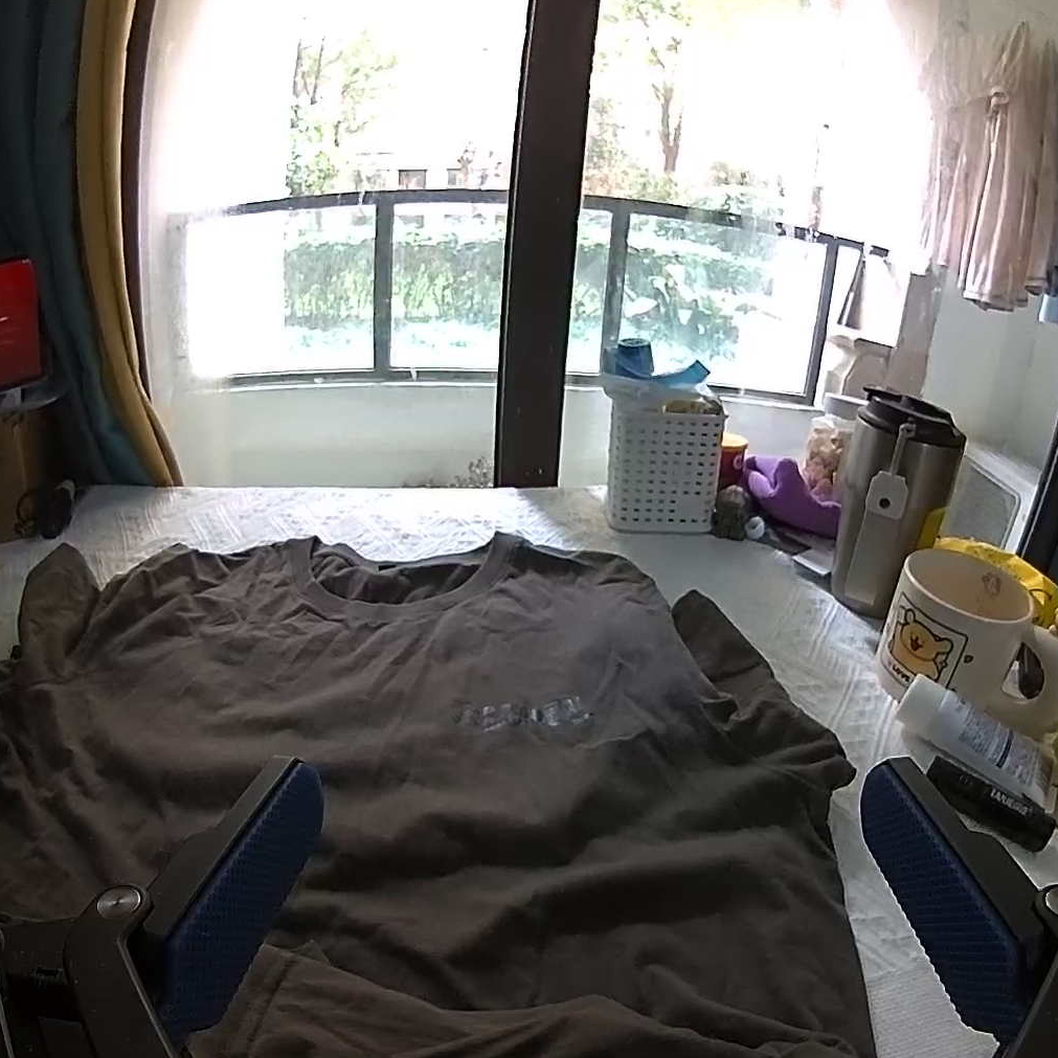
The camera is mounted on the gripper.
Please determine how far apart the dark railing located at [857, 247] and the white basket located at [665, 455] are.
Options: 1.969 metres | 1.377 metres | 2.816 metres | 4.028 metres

1.969 metres

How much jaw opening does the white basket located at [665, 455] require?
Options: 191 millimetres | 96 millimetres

96 millimetres

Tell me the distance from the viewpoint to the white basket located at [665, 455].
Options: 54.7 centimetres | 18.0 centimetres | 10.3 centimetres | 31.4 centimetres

54.7 centimetres

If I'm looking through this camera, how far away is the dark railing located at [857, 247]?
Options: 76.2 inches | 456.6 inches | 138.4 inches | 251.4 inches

76.2 inches

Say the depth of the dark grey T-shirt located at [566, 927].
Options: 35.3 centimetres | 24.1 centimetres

24.1 centimetres

